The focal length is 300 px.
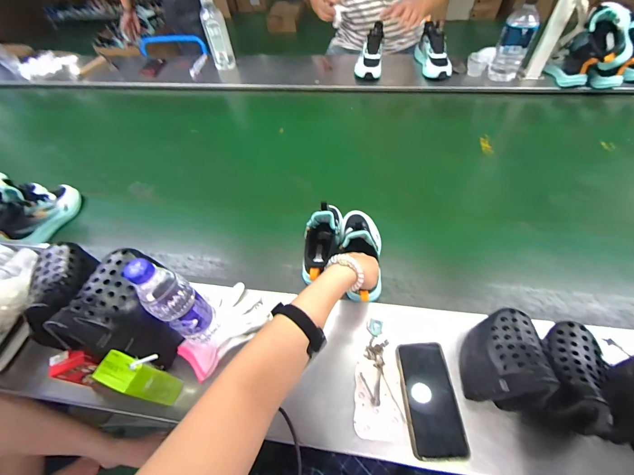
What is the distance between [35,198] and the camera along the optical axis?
0.688m

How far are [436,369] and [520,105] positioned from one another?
1016 mm

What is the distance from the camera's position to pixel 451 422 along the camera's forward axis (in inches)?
16.93

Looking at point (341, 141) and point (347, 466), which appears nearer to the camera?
point (347, 466)

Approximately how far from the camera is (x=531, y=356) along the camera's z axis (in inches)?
15.50

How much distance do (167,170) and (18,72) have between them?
3.150 ft

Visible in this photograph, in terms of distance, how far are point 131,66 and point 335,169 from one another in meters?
0.953

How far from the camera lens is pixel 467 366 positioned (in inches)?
18.32

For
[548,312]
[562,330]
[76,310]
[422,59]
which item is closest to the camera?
[76,310]

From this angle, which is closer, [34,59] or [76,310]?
[76,310]

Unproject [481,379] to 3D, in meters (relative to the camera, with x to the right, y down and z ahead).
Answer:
(0.238, 0.205, 0.426)

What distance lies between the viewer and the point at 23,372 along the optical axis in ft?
1.806

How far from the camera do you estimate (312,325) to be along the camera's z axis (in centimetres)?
38.4

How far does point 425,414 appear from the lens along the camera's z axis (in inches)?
17.27

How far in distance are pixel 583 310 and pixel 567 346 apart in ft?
0.657

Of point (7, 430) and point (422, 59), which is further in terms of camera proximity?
point (422, 59)

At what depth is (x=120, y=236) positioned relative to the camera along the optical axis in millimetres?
703

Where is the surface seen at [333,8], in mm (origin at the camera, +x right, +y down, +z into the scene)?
(57, -778, 1000)

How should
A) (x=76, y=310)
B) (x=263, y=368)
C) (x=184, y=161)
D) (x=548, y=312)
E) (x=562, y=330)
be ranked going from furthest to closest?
(x=184, y=161) > (x=548, y=312) > (x=562, y=330) > (x=76, y=310) > (x=263, y=368)

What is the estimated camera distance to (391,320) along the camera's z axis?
0.742m

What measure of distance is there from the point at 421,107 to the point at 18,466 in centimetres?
145.3

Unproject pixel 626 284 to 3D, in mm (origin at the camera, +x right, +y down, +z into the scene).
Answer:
(593, 91, 566)

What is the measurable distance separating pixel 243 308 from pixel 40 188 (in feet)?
2.175
